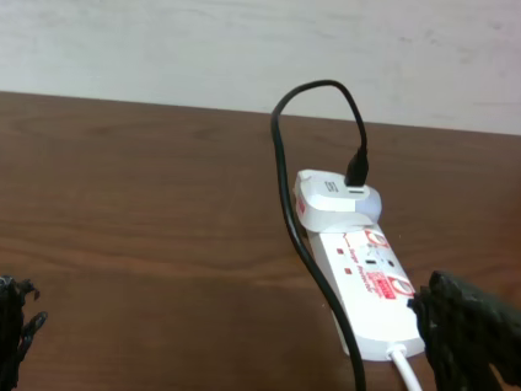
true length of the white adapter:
0.156 m
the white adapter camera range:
0.340 m
